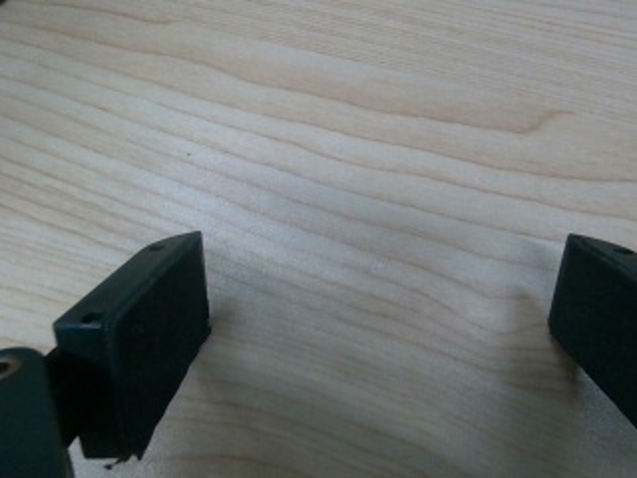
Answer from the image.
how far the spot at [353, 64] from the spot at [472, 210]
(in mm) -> 63 millimetres.
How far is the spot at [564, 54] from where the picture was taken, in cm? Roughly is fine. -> 14 centimetres.
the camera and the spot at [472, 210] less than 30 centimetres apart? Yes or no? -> Yes.
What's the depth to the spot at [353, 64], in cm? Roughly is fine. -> 14 centimetres.
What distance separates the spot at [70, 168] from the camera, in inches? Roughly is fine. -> 5 inches.
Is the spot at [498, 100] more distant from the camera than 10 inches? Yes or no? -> No.
